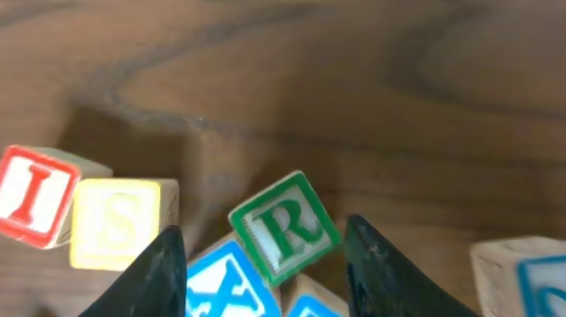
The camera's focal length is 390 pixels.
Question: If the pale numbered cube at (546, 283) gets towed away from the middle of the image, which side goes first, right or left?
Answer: Right

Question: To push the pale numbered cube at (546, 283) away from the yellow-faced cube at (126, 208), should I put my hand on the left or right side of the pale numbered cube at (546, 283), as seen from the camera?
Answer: Left

